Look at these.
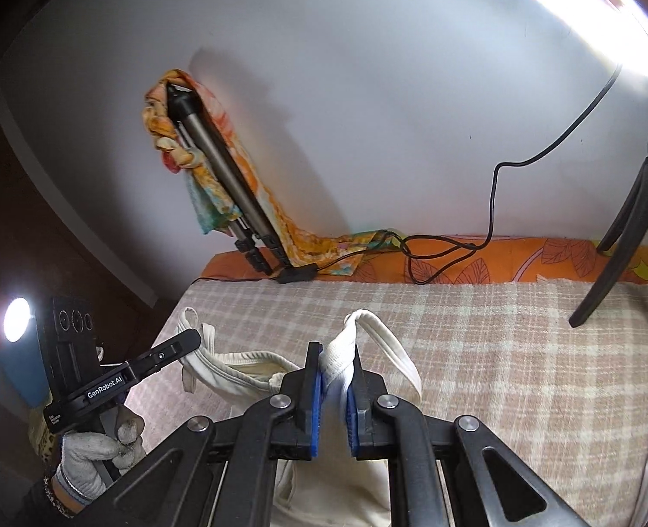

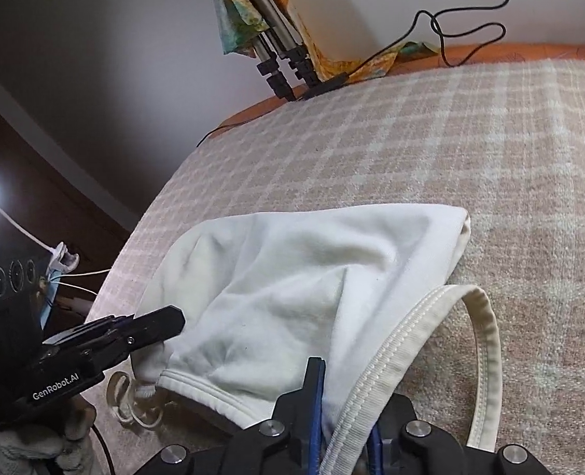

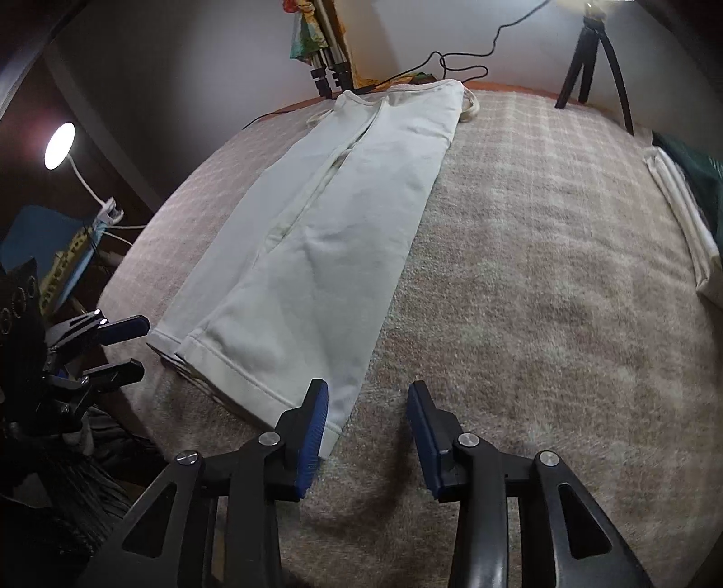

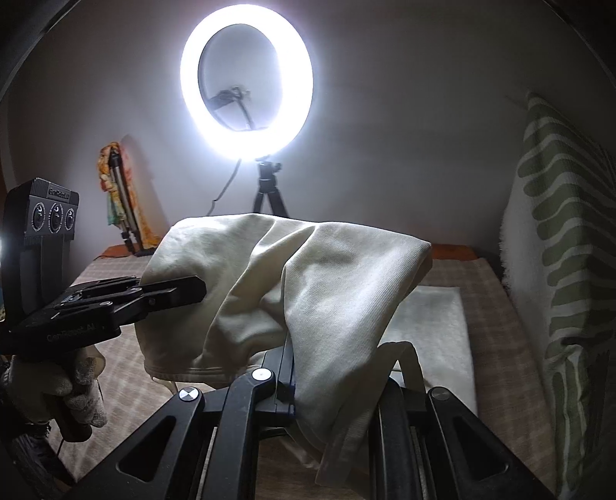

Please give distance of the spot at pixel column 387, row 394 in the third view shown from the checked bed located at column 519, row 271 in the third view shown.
About 8.5cm.
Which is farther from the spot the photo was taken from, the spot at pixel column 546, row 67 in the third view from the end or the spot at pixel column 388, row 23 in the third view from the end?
the spot at pixel column 388, row 23 in the third view from the end
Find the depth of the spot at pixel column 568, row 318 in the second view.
Roughly 9.5cm from the viewpoint.
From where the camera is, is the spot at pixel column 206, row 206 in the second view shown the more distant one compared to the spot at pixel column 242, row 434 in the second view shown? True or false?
true
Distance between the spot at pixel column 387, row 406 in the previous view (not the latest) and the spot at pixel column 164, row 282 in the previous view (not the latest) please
approx 28.8cm
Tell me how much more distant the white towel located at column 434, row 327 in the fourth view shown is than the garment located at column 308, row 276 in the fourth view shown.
Roughly 13.3cm farther from the camera.
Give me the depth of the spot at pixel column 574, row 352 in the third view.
The camera is 8.6cm from the spot at pixel column 574, row 352 in the third view.
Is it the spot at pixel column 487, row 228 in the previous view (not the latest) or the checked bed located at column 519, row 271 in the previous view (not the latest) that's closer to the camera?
It's the checked bed located at column 519, row 271 in the previous view (not the latest).
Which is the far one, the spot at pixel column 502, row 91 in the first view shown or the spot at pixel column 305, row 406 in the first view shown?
The farther one is the spot at pixel column 502, row 91 in the first view shown.
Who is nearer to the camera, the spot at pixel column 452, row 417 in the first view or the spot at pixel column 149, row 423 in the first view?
The spot at pixel column 452, row 417 in the first view, I think.
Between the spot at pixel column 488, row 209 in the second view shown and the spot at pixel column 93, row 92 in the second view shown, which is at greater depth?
The spot at pixel column 93, row 92 in the second view shown is more distant.
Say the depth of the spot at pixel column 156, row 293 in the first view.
Somewhere near 138.9cm.
